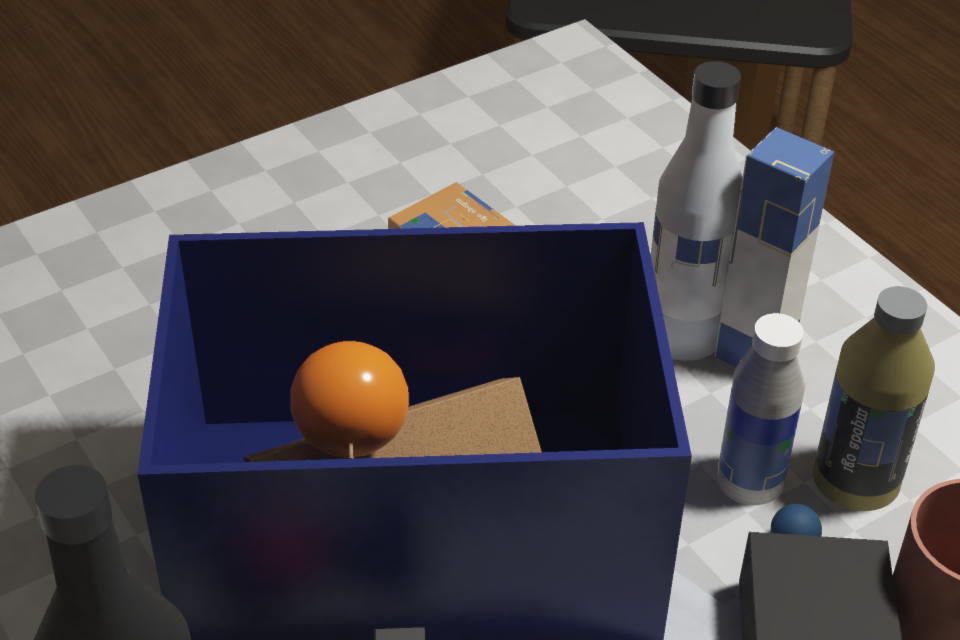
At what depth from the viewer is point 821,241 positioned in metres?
1.276

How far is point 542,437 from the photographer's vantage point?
3.644ft

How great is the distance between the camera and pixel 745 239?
43.06 inches

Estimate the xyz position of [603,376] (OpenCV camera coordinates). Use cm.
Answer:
(8.5, 3.9, 110.6)

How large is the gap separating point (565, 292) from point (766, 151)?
0.530ft

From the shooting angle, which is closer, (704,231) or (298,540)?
(298,540)

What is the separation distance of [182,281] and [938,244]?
5.476ft

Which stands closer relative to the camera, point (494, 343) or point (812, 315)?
point (494, 343)

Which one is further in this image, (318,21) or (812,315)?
(318,21)

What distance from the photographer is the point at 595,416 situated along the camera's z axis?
44.33 inches

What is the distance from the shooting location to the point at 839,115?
266.9cm

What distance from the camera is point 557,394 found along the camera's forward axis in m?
1.115

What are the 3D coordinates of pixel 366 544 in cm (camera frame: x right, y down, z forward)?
(-6.5, 12.8, 91.1)

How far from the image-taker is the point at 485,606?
95.7 centimetres

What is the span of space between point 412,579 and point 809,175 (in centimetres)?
36.6

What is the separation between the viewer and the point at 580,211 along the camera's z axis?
1300mm

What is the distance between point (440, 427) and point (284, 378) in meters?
0.149
